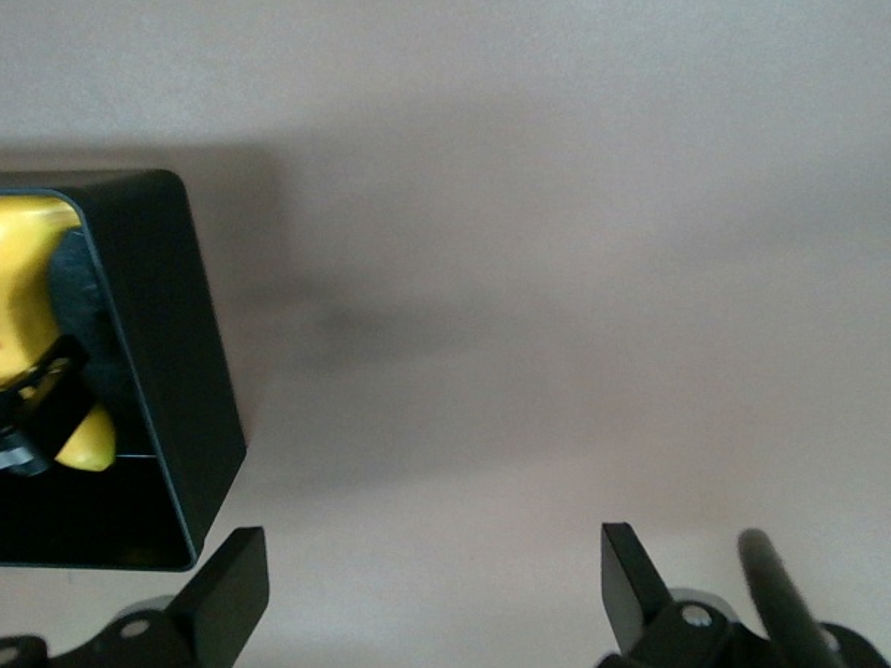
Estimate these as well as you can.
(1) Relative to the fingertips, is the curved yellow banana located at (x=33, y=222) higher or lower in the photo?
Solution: higher
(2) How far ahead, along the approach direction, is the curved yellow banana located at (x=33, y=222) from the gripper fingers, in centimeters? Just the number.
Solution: 13.3
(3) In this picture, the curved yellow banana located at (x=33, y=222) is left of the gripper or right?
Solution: left
